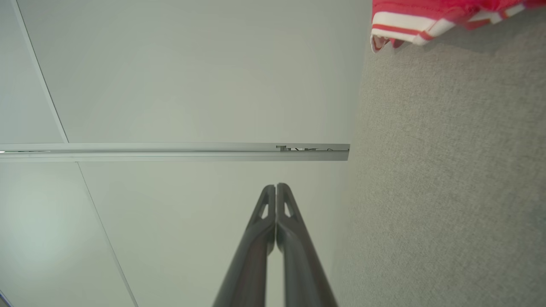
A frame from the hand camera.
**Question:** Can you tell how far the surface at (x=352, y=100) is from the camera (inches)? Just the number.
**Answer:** 26.4

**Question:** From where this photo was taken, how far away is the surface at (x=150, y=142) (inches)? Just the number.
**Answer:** 30.3

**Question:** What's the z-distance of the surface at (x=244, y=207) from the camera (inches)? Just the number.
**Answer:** 34.0

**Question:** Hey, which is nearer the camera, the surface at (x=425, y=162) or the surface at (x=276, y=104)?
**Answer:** surface at (x=425, y=162)

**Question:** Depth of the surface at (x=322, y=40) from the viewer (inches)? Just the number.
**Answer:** 23.9

